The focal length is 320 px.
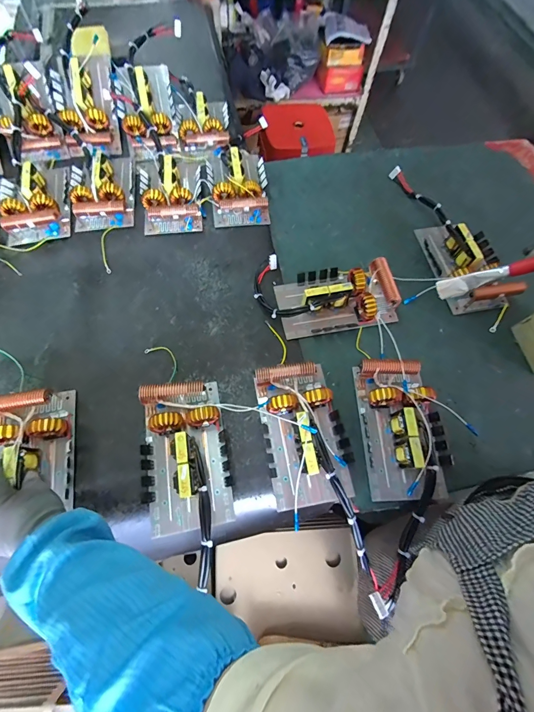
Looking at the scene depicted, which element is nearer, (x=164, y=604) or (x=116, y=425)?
(x=164, y=604)

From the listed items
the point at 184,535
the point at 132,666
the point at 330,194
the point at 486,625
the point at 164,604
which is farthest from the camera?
the point at 330,194

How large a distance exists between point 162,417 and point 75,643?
26.4cm

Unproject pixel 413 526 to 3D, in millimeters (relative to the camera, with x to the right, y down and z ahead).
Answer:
(225, 261, 485)

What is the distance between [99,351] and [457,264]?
0.760 metres

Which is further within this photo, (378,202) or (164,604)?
(378,202)

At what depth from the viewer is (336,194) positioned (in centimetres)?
80.1

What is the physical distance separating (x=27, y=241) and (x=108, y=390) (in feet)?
1.389

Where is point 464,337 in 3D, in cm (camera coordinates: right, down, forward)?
(39.9, -3.6, 63.8)

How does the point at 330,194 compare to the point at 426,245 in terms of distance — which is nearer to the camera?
the point at 426,245

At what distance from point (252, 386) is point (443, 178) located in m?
0.815

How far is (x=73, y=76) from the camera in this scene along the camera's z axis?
2.497 feet

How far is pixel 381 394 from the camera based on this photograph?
52.1 cm

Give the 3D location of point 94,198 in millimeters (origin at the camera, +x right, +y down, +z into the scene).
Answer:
(-385, -353, 706)

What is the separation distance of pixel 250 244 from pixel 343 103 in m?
2.124

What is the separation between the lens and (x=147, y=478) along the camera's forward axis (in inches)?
18.80

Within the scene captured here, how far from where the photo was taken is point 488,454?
0.542 m

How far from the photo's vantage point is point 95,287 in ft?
2.107

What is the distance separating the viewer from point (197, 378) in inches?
22.55

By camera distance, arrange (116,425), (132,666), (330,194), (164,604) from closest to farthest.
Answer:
(132,666) → (164,604) → (116,425) → (330,194)

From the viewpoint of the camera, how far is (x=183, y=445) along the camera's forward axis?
1.542 ft

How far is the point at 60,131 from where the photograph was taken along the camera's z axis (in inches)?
31.51

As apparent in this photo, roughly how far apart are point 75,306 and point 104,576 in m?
0.497
